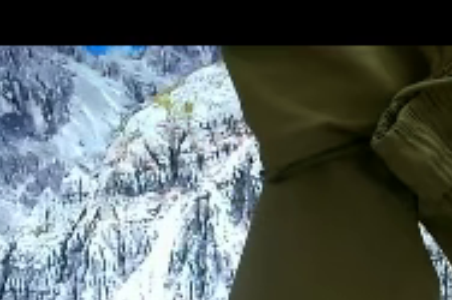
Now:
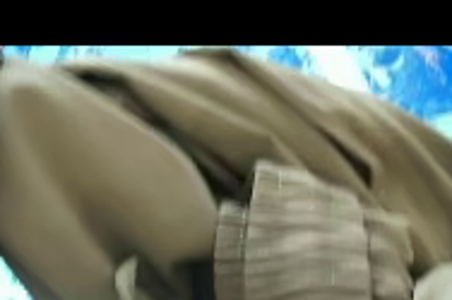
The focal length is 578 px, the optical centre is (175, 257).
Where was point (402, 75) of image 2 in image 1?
out of view
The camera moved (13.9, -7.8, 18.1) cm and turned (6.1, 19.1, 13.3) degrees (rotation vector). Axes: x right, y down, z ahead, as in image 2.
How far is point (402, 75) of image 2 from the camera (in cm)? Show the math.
Same point in image 1: out of view, so can't triangulate
Estimated depth ≈ 40.4 cm
